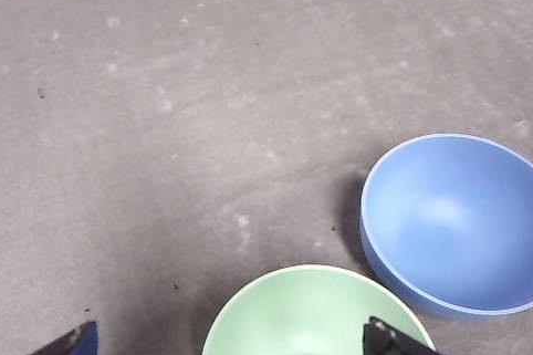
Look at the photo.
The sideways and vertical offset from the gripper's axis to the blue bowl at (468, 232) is 20.1cm right and 7.8cm down.
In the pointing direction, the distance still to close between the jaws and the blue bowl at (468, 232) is 28.8cm.
